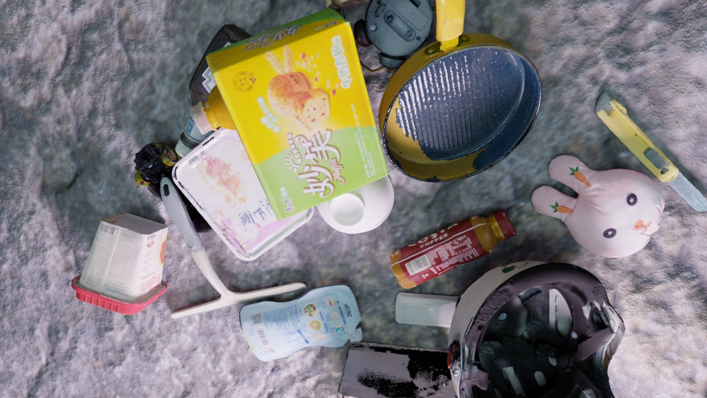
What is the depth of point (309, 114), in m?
0.57
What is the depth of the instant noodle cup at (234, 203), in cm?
72.3
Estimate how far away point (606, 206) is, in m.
0.64
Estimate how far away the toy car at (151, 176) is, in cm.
75.5
